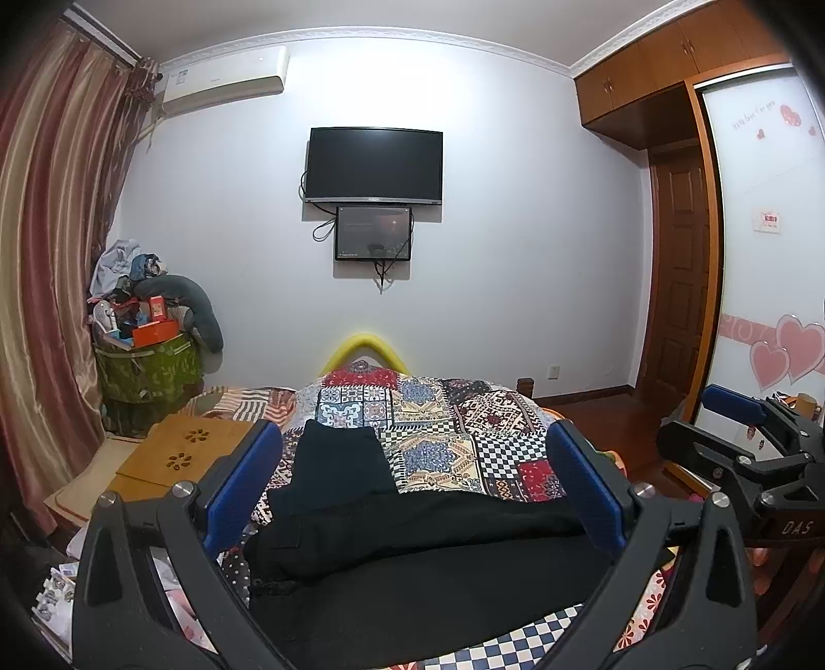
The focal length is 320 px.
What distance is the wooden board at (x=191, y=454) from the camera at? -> About 64.1 centimetres from the camera.
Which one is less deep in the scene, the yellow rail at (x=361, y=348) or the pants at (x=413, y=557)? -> The pants is closer to the camera.
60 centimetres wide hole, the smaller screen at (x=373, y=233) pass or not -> yep
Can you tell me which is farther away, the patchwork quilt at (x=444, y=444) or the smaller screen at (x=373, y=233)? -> The smaller screen is further.
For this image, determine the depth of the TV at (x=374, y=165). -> 149.6 centimetres.
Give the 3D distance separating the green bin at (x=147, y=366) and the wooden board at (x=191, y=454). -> Best guess: 86.1 centimetres.
